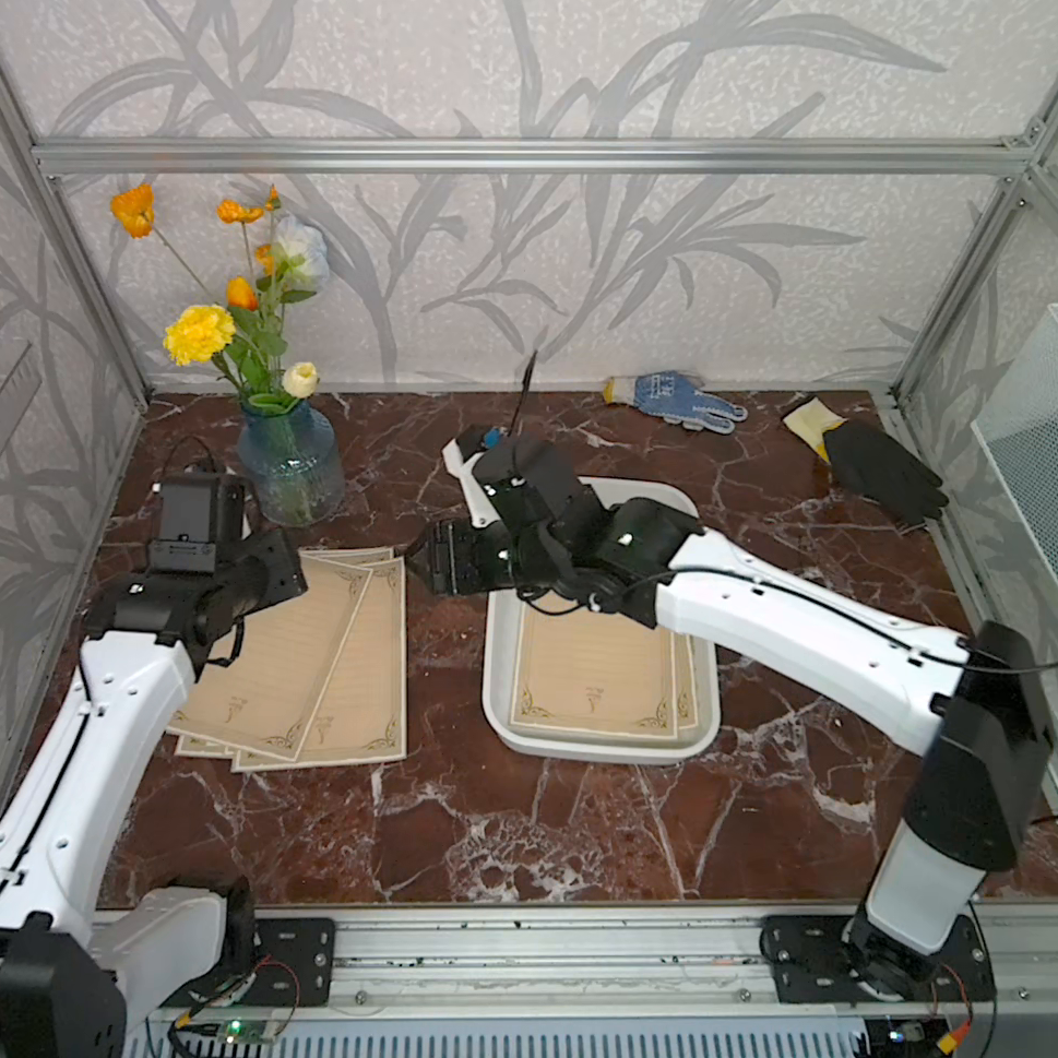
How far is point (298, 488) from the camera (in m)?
1.044
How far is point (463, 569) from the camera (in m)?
0.682
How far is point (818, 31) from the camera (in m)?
0.873
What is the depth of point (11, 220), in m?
0.956
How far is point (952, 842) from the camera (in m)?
0.483
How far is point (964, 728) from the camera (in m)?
0.434
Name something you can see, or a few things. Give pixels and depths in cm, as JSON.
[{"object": "blue dotted work glove", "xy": [662, 394], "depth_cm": 120.3}, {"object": "glass vase with flowers", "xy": [294, 467], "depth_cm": 100.0}]
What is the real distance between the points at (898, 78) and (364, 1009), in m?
1.118
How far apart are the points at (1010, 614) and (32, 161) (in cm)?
133.3
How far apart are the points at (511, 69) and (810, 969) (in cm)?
96.6
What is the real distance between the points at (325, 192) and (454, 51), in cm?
24.2
